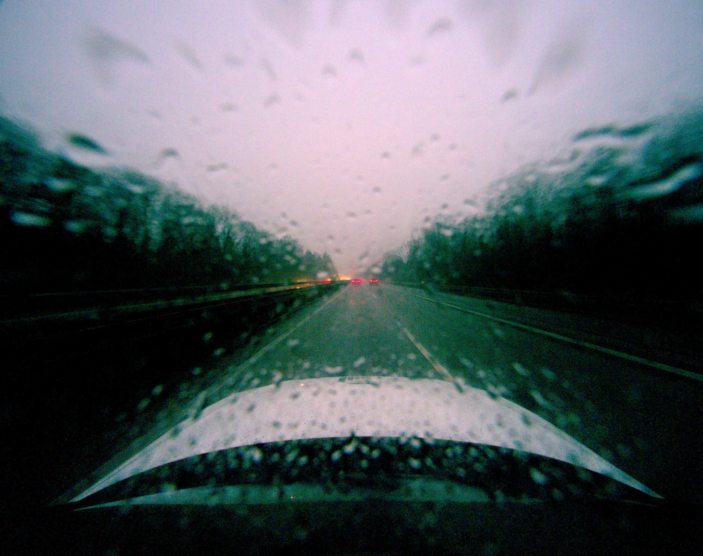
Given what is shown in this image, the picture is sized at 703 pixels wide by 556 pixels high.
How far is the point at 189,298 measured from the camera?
667 cm

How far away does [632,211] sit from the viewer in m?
21.3

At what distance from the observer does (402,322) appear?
28.9ft

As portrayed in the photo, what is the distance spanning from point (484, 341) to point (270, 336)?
5351mm

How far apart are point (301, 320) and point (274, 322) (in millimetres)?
951

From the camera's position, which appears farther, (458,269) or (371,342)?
(458,269)

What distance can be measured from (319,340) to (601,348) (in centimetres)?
616

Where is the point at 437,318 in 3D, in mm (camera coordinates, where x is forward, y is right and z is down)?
(9871, 3039, 1537)

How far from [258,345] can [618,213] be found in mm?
30614

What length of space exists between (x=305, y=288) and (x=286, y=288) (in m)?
5.61

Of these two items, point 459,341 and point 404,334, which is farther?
point 404,334

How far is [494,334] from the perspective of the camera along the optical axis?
6.98 metres

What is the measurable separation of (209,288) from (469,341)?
6848 mm

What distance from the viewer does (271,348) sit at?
5904 mm

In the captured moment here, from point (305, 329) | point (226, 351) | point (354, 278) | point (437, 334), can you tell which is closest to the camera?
point (226, 351)

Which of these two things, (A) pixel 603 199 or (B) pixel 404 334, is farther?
(A) pixel 603 199

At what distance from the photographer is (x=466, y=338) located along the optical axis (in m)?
6.56

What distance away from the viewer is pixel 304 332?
751cm

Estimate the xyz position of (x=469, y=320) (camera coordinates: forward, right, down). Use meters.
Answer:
(8.85, 3.79, 1.47)

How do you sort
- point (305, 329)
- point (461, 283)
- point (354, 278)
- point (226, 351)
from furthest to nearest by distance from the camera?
1. point (354, 278)
2. point (461, 283)
3. point (305, 329)
4. point (226, 351)

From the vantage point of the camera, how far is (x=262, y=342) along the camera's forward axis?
6.47m

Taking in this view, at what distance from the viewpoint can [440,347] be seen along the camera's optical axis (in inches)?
224

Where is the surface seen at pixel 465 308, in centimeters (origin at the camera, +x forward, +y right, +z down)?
(1297, 535, 158)
